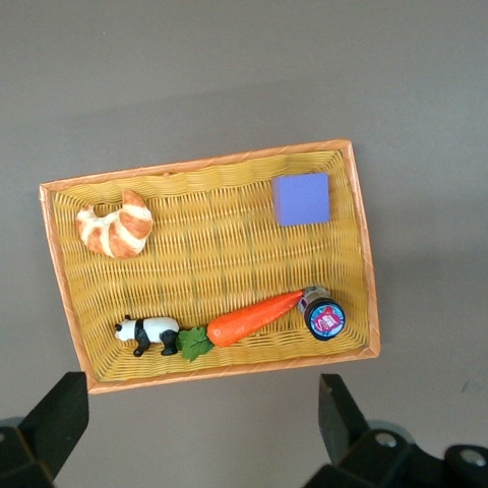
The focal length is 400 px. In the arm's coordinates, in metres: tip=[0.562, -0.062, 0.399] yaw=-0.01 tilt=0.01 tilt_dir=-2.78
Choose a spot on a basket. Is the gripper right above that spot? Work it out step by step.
Basket: at (217, 256)
Going straight down, the gripper lands at: (224, 266)
Offset right in the picture: about -0.010 m
Offset up in the picture: about 0.014 m
Picture right, in the arm's axes = (cos(yaw), sin(yaw)) = (cos(-0.01), sin(-0.01)) = (1.000, -0.010)
Picture up, in the arm's axes = (-sin(yaw), cos(yaw)) = (0.010, 1.000)
Move = offset right * picture right + offset up * picture up = -0.010 * (1.000, -0.010) + 0.014 * (0.010, 1.000) = (-0.010, 0.014) m
New position = tip + move = (0.562, -0.062) + (-0.010, 0.014) = (0.552, -0.048) m
Length of the move = sqrt((-0.010)^2 + 0.014^2) = 0.017 m
Lined up (within 0.02 m)? 0.017 < 0.02, so yes
